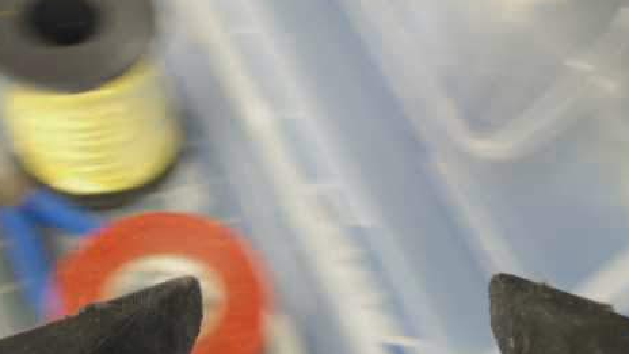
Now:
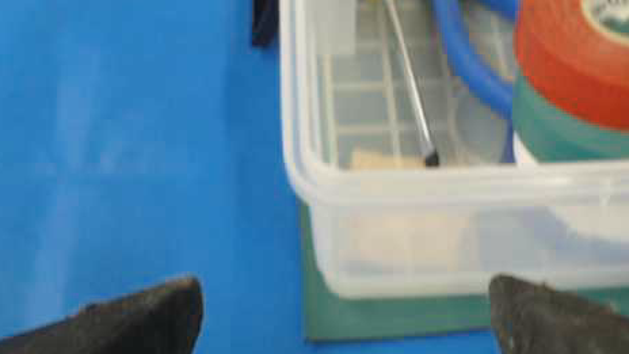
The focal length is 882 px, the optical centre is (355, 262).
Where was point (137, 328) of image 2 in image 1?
on the gripper
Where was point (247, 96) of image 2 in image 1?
out of view
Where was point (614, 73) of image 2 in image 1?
out of view
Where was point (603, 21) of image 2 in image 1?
hidden
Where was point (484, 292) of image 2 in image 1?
out of view
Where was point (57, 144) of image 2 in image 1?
out of view
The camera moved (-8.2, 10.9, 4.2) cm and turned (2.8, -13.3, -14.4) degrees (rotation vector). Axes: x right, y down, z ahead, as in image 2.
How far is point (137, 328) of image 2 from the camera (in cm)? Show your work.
In image 1: it moves with the camera, so can't triangulate
Depth ≈ 12.3 cm
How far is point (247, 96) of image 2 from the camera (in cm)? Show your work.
In image 1: out of view, so can't triangulate
Depth ≈ 37.7 cm
